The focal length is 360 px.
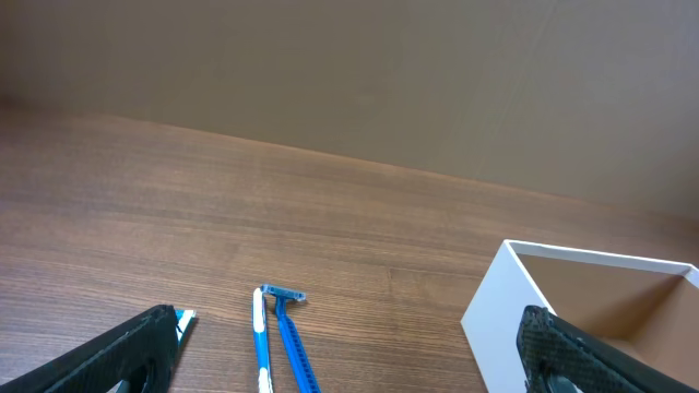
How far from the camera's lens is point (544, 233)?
52.6cm

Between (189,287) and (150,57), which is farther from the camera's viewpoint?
(150,57)

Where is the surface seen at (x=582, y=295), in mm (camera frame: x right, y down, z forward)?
(212, 89, 320)

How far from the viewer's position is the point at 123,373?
0.074 meters

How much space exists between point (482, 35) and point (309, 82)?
10.43 inches

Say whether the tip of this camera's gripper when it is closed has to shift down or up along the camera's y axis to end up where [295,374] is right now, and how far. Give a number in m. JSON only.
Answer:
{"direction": "down", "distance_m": 0.095}

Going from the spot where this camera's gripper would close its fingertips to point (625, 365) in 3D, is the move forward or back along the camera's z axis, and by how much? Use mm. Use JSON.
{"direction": "back", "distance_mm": 33}

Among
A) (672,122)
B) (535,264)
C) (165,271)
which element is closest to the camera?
(535,264)

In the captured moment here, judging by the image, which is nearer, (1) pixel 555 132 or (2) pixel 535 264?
(2) pixel 535 264

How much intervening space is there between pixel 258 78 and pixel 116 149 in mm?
226

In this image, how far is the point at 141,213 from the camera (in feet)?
1.265

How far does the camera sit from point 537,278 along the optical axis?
1.007 ft

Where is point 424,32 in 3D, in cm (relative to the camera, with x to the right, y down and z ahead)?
(10.8, -24.0, 51.3)

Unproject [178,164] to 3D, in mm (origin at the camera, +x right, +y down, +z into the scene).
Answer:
(-238, -46, 491)

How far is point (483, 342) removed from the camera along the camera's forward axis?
0.293 meters

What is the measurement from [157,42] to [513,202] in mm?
617

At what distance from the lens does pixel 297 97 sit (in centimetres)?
56.5

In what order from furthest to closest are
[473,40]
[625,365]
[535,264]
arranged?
1. [473,40]
2. [535,264]
3. [625,365]

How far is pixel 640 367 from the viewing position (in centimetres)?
6.2

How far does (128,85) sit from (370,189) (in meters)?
0.417

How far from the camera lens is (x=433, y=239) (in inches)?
17.81

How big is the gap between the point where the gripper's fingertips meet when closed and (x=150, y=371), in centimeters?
4.9

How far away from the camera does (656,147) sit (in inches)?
23.93

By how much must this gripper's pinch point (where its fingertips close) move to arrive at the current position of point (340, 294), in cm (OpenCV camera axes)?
(-0.8, 5.9, 24.5)

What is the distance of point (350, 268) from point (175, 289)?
0.167 m

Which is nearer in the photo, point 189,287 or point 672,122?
point 189,287

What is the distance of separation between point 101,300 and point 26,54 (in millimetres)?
486
